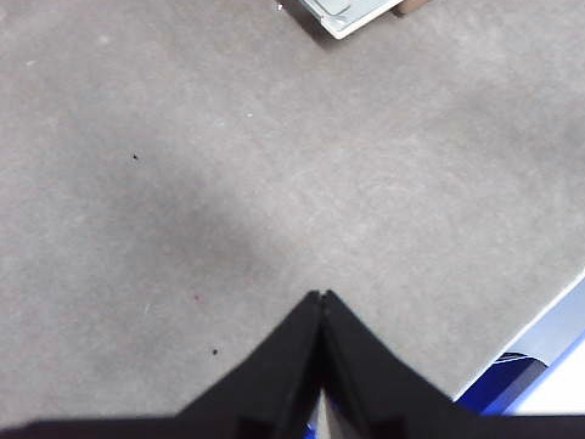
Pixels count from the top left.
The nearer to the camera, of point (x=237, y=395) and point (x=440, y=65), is point (x=237, y=395).
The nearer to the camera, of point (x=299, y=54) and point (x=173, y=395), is point (x=173, y=395).
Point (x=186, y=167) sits thirty-nine centimetres from the camera.
